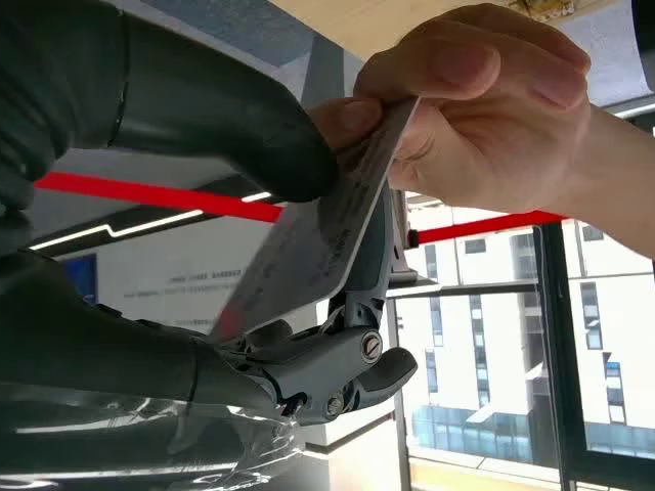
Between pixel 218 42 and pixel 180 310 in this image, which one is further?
pixel 180 310

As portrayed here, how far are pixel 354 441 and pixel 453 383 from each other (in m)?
1.003

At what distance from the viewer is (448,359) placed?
370.7 cm

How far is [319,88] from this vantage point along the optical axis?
131.4 cm

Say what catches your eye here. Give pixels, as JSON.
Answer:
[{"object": "ID card", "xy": [317, 247]}]

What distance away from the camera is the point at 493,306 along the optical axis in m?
3.526

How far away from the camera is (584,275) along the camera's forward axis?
3.150 meters

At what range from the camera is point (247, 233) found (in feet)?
11.587

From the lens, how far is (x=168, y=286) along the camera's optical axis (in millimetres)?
3966

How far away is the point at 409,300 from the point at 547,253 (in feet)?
4.045

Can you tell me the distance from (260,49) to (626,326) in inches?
116.50

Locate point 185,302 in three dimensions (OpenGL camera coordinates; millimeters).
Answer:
(-1222, -493, -3820)

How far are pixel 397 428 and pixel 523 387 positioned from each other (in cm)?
111.8

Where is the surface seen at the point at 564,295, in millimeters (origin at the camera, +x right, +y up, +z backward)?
(1717, -361, -3140)

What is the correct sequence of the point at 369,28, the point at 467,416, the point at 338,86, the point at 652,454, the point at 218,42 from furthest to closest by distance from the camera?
the point at 467,416 → the point at 652,454 → the point at 218,42 → the point at 338,86 → the point at 369,28

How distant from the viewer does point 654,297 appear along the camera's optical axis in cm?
291.4

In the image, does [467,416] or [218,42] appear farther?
[467,416]

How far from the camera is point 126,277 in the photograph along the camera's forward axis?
14.194 feet
